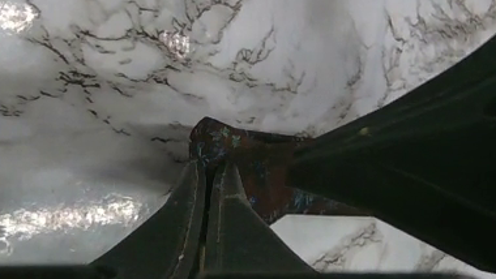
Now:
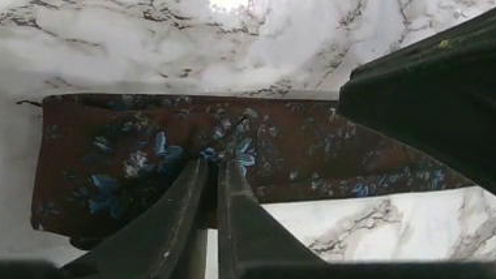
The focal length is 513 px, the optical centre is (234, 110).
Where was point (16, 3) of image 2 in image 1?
[157, 67]
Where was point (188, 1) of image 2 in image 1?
[256, 67]
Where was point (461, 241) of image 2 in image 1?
[422, 260]
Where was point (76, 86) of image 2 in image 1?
[187, 128]
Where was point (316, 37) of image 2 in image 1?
[332, 94]
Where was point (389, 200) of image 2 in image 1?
[374, 223]
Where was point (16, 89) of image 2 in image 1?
[152, 129]
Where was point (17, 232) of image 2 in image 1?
hidden
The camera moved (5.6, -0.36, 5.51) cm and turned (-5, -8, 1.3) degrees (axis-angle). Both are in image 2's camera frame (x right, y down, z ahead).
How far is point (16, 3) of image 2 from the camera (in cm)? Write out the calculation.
In image 1: (157, 67)
Lens distortion: small
Without the rotation = (157, 67) rotated by (5, 8, -1.3) degrees = (227, 23)
Disparity in x = 227 - 16 = 211 px
Pixels from centre = 227 - 234 = -7 px
Depth = (focal length * move right - pixels from centre * move ahead) / disparity = (513 * 5.6 - (-7) * 5.51) / 211 = (2872.8 - (-38.57)) / 211 = 2911.37 / 211 = 13.8 cm
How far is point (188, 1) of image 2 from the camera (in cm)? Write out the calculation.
In image 1: (256, 67)
Lens distortion: small
Without the rotation = (256, 67) rotated by (5, 8, -1.3) degrees = (328, 19)
Disparity in x = 328 - 188 = 140 px
Pixels from centre = 328 - 234 = 94 px
Depth = (focal length * move right - pixels from centre * move ahead) / disparity = (513 * 5.6 - 94 * 5.51) / 140 = (2872.8 - 517.94) / 140 = 2354.86 / 140 = 16.8 cm
